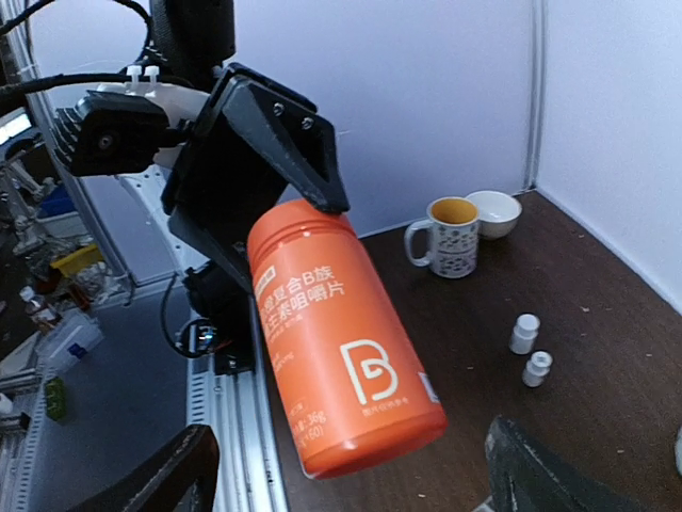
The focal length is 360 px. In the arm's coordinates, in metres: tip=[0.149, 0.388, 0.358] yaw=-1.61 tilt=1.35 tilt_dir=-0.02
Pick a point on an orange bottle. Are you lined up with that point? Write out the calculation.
Orange bottle: pixel (360, 402)
Where the gripper would land if lowered vertically: (352, 449)
Gap right in the picture ≈ 0.002 m
Gap up in the picture ≈ 0.013 m
Picture right, in the arm's axes = (cos(yaw), sin(yaw)) = (cos(-1.61), sin(-1.61)) = (-0.039, -0.999)
Picture up, in the arm's axes = (-sin(yaw), cos(yaw)) = (0.999, -0.039)
Move = gap right × picture right + gap up × picture up = 0.002 × (-0.039, -0.999) + 0.013 × (0.999, -0.039) = (0.013, -0.003) m
Goal = tip + move = (0.149, 0.388) + (0.013, -0.003) = (0.162, 0.385) m
Length of the move = √(0.013² + (-0.003)²) = 0.013 m
Lined up (within 0.02 m)? 0.013 < 0.02, so yes
